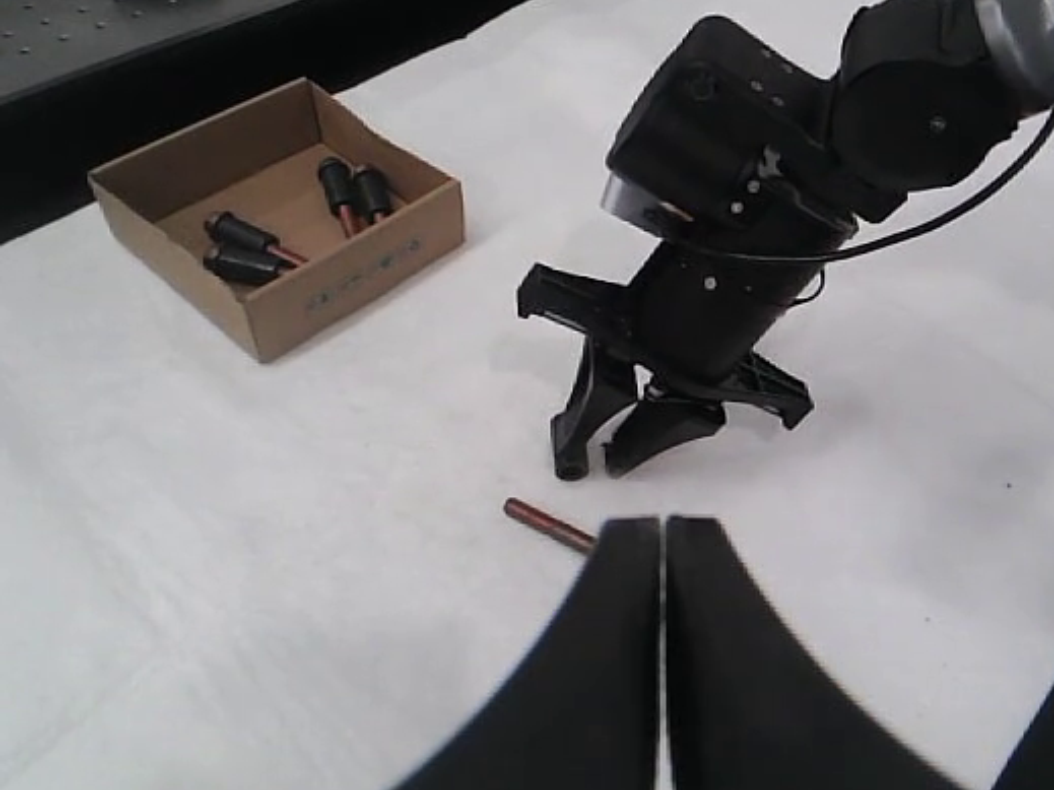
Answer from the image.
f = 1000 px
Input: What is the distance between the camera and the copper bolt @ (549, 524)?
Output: about 50.2 centimetres
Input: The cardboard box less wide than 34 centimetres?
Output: yes
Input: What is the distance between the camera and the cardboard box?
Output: about 66.0 centimetres
